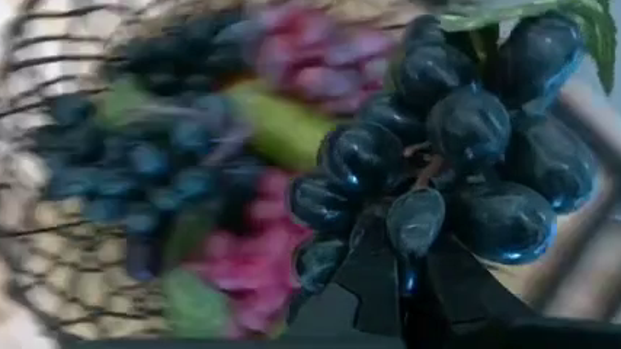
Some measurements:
[INFO] the point at (9, 124) range from camera: 36.3 centimetres.
[INFO] less depth (the point at (223, 71) vs the basket located at (109, 189)): The basket located at (109, 189).
[INFO] distance camera to the point at (530, 67): 11.3 centimetres.
[INFO] depth order the point at (10, 330) vs the point at (499, 309) - farther: The point at (10, 330).
[INFO] the point at (77, 82) z distance from camera: 36.9 centimetres.
[INFO] the point at (23, 157) camera distance: 36.2 centimetres.
